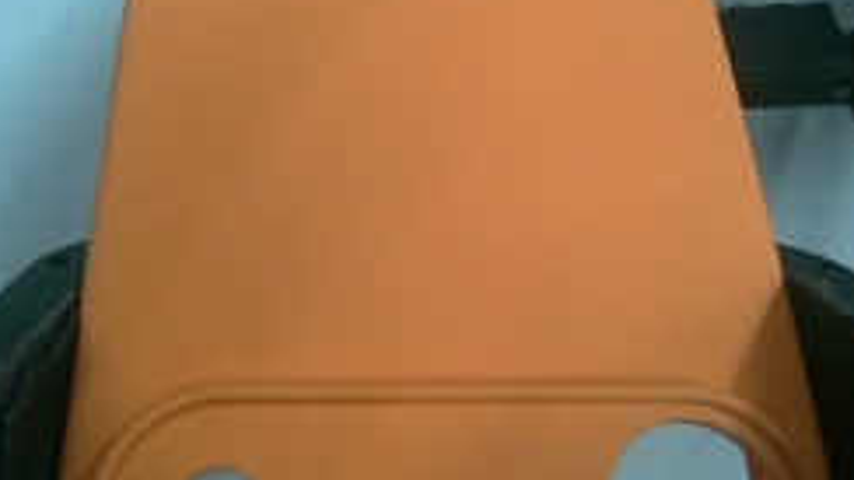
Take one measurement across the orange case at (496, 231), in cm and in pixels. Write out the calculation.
Physical size: about 6.9 cm
Endpoints: (96, 231), (768, 231)
Apparent size = 768 - 96 = 672 px
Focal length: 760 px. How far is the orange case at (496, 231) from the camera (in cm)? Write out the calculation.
Distance from the camera = focal length * physical size / apparent size = 760 * 6.9 / 672 = 7.8 cm
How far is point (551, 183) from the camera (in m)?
0.081
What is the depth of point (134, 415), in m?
0.070
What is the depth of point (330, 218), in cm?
7.8
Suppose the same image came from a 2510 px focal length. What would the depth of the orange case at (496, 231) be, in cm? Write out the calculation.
Distance from the camera = focal length * physical size / apparent size = 2510 * 6.9 / 672 = 25.8 cm
